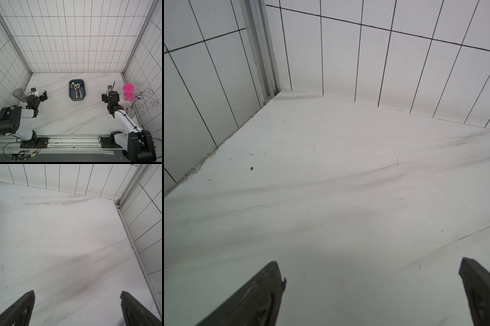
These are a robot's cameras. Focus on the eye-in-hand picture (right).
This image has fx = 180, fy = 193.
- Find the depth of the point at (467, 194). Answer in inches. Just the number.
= 8.8
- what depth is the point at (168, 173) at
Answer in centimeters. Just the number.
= 29.7
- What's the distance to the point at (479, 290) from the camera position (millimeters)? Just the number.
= 59
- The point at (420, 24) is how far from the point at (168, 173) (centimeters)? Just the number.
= 44.4
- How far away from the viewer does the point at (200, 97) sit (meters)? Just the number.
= 0.330
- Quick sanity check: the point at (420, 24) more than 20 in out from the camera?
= no
